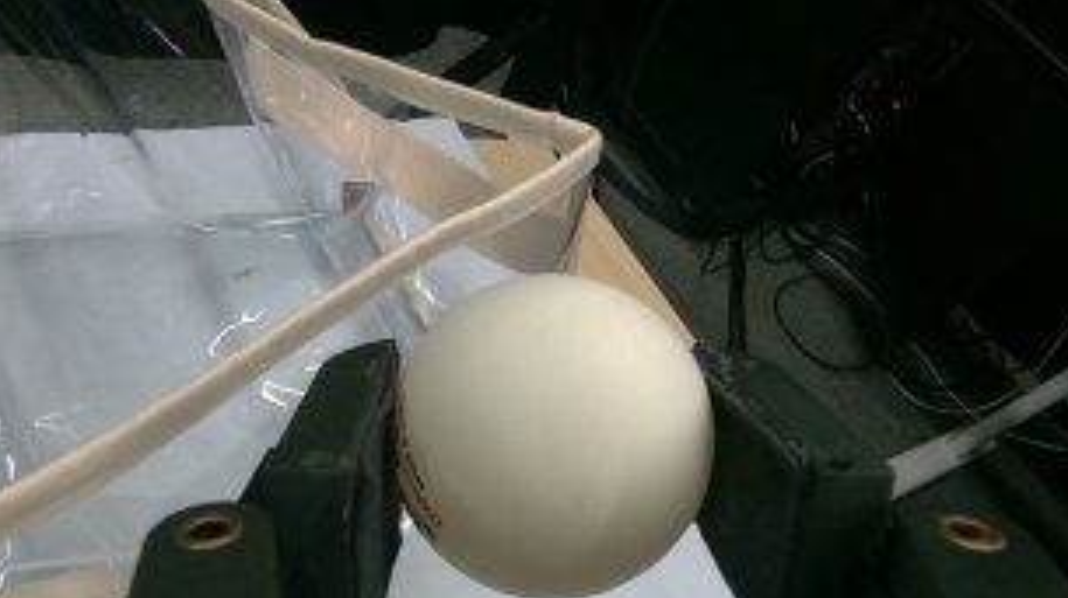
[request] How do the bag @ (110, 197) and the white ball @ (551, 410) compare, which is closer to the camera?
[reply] white ball
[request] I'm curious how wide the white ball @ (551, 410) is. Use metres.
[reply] 0.037
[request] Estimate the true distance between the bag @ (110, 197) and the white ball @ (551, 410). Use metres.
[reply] 0.384
